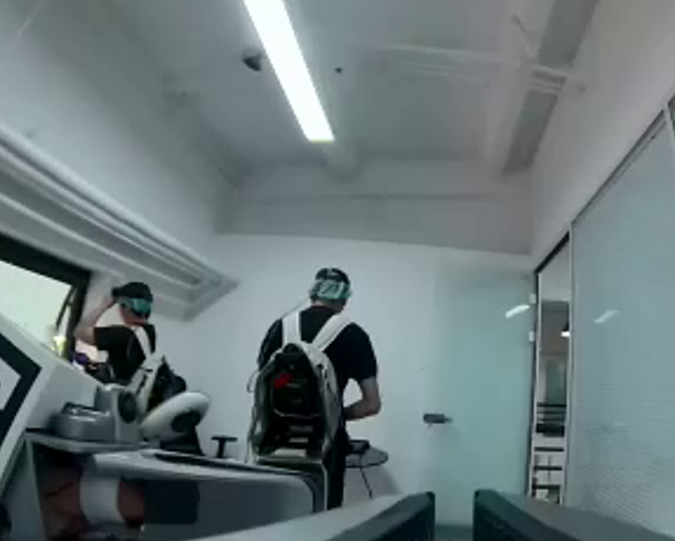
| more remote of point (189, 370) and point (673, 29) | point (189, 370) |
| more remote of point (393, 17) and point (575, 424) | point (393, 17) |
| more remote of point (368, 429) and point (201, 210) | point (201, 210) |
| point (224, 438) z-depth (metres) | 2.99 |
| point (189, 370)–point (575, 424) distance (metres) | 3.22 |
